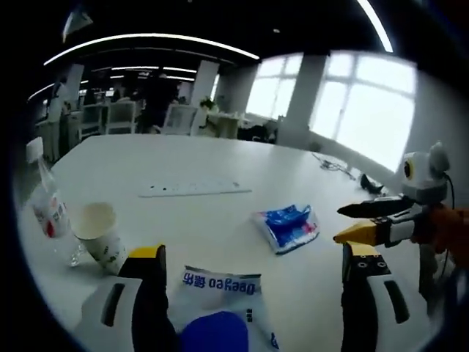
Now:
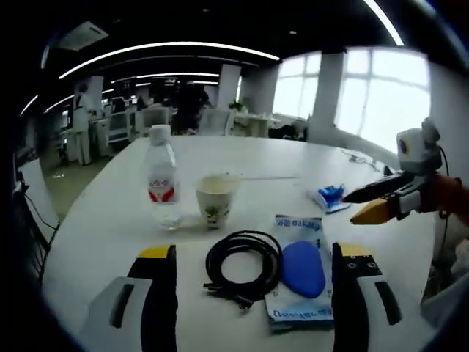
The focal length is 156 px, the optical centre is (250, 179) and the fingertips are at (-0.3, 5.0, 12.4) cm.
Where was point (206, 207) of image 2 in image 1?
[86, 248]
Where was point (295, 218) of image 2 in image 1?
[215, 275]
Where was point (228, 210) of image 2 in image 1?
[111, 256]
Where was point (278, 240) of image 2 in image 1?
[181, 309]
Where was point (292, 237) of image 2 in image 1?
[207, 304]
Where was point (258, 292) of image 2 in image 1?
out of view
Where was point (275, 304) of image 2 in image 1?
out of view
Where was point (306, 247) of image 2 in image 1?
[227, 323]
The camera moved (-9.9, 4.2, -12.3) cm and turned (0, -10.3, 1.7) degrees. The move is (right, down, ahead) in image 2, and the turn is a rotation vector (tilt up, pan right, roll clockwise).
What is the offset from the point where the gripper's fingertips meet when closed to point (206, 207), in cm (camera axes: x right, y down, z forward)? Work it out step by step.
In image 1: (86, 248)
Lens distortion: too large to triangulate
Depth by eye ~ 24.5 cm
Right of the camera ~ -7.2 cm
Down from the camera ~ 4.5 cm
Offset = (right, down, depth) - fingertips = (-7.2, 4.5, 24.5) - (-0.3, 5.0, 12.4) = (-6.9, -0.5, 12.1) cm
Between the fingers? no
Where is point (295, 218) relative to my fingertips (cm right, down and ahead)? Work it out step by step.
In image 1: (215, 275)
Lens distortion: too large to triangulate
Depth by eye ~ 29.0 cm
Right of the camera ~ 8.9 cm
Down from the camera ~ 7.6 cm
Offset = (right, down, depth) - fingertips = (8.9, 7.6, 29.0) - (-0.3, 5.0, 12.4) = (9.2, 2.6, 16.6) cm
Between the fingers? no
